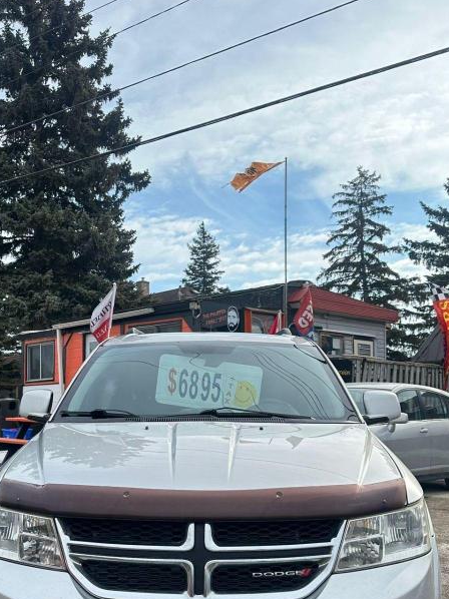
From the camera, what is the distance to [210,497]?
7.46 feet

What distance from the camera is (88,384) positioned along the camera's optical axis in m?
3.87

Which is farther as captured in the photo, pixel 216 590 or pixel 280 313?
pixel 280 313

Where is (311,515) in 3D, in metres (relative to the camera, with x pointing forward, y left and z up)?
(2.27, -0.29, -0.71)

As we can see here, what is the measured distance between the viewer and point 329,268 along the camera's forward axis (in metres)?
48.8

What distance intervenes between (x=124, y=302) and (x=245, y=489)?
27154 millimetres

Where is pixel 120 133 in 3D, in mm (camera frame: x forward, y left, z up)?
(31587, 4579, 7266)

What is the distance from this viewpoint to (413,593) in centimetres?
229

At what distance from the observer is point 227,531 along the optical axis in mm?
2264

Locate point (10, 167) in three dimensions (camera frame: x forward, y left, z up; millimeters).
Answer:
(29158, 8767, 5366)

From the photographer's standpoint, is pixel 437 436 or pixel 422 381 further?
pixel 422 381

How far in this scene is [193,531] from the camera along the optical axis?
224 cm

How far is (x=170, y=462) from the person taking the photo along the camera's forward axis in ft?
8.30

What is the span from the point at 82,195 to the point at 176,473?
2901 cm

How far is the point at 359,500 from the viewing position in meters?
2.35

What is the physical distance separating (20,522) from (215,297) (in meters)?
16.1

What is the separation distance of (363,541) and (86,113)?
30153 mm

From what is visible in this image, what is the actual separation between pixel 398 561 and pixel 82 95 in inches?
1185

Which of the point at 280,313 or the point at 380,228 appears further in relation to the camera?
the point at 380,228

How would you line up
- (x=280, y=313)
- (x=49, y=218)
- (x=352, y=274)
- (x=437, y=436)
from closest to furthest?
(x=437, y=436), (x=280, y=313), (x=49, y=218), (x=352, y=274)

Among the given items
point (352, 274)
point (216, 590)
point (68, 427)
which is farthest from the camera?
point (352, 274)

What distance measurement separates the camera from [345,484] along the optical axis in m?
2.41

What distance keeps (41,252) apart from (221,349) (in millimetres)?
25251
